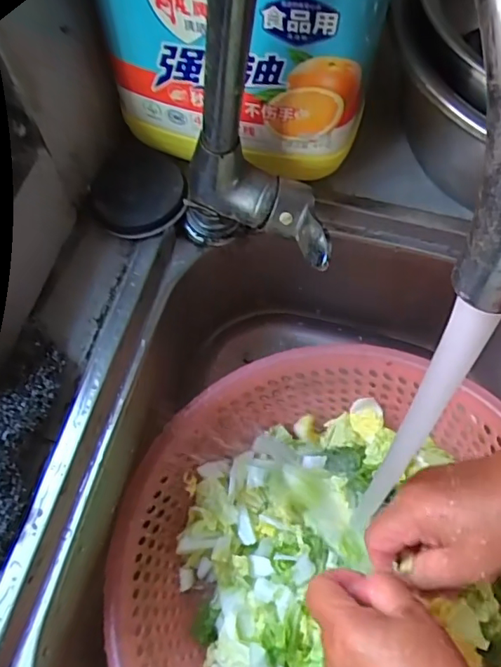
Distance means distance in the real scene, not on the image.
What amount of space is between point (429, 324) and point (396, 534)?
274 mm

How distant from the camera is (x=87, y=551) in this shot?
370mm

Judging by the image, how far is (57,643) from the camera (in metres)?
0.351

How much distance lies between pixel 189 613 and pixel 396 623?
9.41 inches

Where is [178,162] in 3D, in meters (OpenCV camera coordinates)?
(-0.062, -0.147, 0.461)

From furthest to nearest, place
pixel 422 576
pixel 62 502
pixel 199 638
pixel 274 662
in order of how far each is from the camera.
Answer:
pixel 199 638 > pixel 274 662 > pixel 62 502 > pixel 422 576

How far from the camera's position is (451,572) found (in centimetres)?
30.7

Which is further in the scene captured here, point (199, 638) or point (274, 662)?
point (199, 638)

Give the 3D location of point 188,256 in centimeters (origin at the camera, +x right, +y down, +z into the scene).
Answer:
(-5.2, -6.4, 44.9)

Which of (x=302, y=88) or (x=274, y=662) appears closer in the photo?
(x=302, y=88)

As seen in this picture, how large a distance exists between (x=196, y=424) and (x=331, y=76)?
0.293 metres

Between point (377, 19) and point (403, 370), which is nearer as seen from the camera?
point (377, 19)

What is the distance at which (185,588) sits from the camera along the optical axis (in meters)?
0.467

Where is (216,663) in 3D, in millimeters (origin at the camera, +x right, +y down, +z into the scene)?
(-28, 269, 436)

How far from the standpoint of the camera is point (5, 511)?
336mm

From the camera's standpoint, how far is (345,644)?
0.293 meters

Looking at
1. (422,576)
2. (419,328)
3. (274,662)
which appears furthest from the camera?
(419,328)

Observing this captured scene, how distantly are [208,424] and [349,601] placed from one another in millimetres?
205

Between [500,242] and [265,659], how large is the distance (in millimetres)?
388

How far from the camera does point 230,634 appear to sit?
435 millimetres

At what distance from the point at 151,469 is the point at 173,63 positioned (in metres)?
0.310

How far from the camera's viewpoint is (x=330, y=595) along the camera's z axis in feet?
1.028

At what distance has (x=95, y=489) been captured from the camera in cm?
37.8
